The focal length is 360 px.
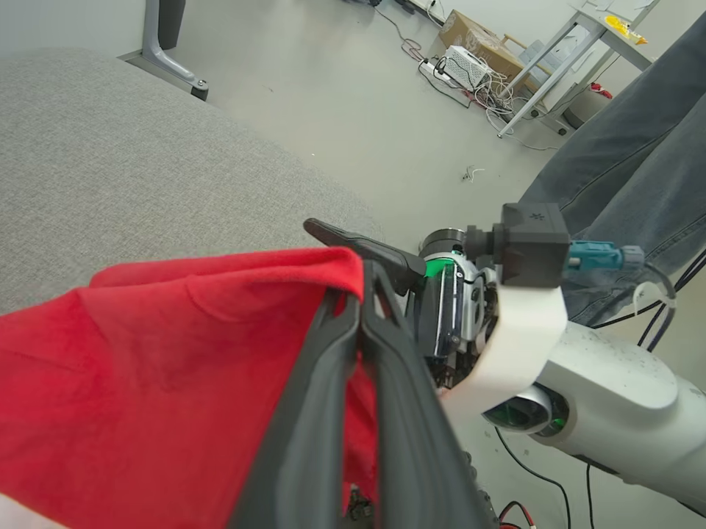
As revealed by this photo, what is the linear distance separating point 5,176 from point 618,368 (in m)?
0.424

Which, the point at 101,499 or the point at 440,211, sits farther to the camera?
the point at 440,211

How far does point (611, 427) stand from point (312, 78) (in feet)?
5.287

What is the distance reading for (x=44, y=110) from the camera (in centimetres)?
31.8

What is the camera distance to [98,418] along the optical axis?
181 mm

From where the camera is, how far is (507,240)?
0.494 ft

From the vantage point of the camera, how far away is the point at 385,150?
1.369 metres

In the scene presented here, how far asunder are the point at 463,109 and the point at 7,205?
7.056 feet

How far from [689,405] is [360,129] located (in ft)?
4.459

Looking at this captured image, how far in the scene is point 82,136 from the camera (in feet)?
1.044

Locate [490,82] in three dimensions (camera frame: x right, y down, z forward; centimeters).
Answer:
(84.6, -111.9, 216.7)

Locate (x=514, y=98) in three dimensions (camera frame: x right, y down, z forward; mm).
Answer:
(1026, -1057, 2250)

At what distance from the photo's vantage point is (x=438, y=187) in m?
1.361

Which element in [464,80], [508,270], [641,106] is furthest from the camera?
[464,80]

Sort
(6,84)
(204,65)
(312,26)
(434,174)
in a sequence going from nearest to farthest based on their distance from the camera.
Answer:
(6,84) < (204,65) < (434,174) < (312,26)

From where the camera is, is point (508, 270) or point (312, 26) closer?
point (508, 270)

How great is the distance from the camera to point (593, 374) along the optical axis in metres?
0.170

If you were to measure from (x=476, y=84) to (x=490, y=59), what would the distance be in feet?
0.647

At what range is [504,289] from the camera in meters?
0.161

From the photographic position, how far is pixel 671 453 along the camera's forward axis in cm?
17.8

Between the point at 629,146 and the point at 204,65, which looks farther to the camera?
the point at 204,65

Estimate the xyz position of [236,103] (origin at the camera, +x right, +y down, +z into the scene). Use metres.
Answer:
(-0.383, -0.528, 1.150)

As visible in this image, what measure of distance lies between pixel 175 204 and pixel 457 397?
11.30 inches
